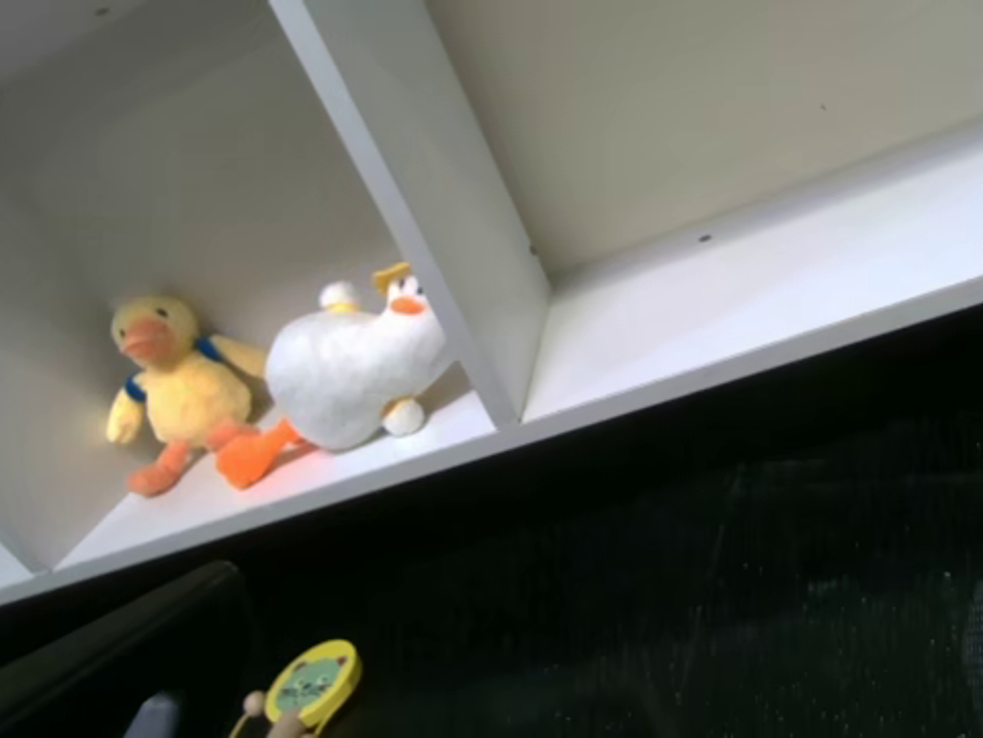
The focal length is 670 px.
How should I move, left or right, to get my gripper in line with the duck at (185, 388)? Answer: left
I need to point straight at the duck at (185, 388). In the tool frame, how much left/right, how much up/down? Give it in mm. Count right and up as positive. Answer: [-263, -145]
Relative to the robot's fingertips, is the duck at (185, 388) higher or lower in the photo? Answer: higher
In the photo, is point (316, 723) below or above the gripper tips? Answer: below
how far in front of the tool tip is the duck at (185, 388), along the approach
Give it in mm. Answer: 310
